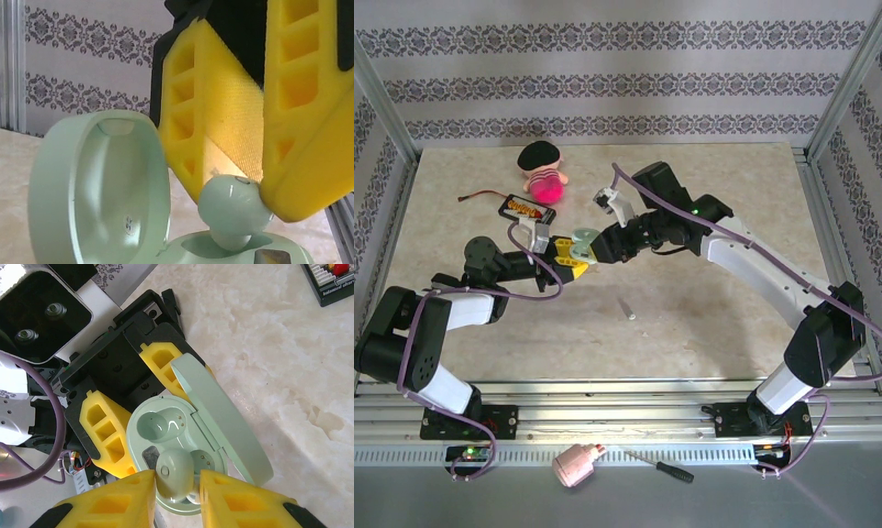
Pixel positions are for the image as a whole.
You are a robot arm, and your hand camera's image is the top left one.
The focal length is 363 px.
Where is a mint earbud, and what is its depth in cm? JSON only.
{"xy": [230, 208], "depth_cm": 8.6}
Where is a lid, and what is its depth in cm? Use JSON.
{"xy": [104, 199], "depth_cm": 8.1}
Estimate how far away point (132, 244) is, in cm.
9.1
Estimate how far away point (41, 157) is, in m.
0.062
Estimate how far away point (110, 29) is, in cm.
72.0
